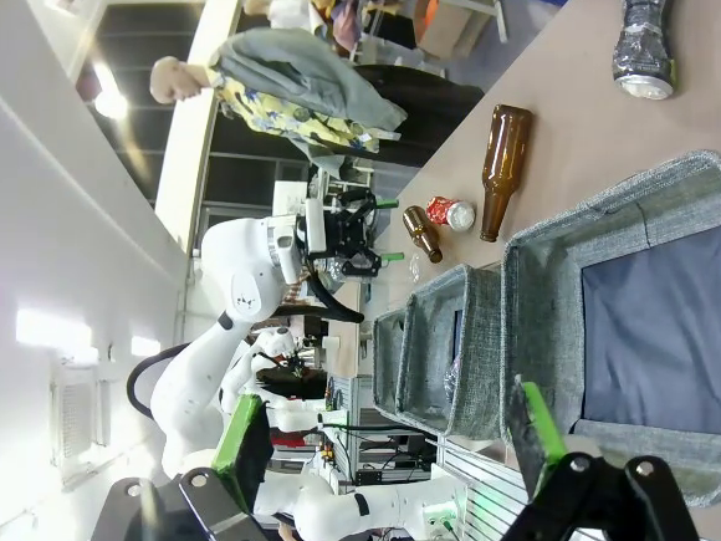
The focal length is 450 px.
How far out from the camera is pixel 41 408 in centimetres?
208.5

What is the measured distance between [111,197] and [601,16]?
359.5cm

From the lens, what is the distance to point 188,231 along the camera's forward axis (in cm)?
517.3

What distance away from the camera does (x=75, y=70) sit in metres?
3.488

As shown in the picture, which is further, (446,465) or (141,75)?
(141,75)

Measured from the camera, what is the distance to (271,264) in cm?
72.2

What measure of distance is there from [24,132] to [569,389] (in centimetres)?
258.3

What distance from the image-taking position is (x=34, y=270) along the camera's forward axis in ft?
6.857

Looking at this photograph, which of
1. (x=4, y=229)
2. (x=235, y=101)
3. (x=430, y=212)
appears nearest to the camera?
(x=430, y=212)

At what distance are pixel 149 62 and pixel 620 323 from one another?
572.1cm

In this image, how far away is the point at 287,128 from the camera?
147.2 cm

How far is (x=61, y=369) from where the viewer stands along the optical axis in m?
2.380

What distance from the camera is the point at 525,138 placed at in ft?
1.868

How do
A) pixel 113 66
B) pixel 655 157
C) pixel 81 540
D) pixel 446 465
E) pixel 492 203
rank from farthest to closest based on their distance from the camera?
pixel 113 66
pixel 81 540
pixel 446 465
pixel 492 203
pixel 655 157

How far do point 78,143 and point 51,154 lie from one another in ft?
1.283

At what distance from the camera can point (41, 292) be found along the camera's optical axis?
2176mm

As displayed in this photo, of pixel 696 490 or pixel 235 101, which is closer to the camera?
pixel 696 490

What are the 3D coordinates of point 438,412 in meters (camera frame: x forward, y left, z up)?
(0.746, -0.133, -0.245)

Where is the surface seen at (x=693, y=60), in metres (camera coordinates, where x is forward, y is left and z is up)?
(0.290, -0.291, 0.188)

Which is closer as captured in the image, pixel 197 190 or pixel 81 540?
pixel 81 540

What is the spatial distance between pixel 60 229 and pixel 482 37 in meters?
3.007

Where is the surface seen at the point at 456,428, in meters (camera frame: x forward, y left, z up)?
(0.501, -0.113, -0.186)

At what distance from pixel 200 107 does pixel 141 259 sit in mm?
2280
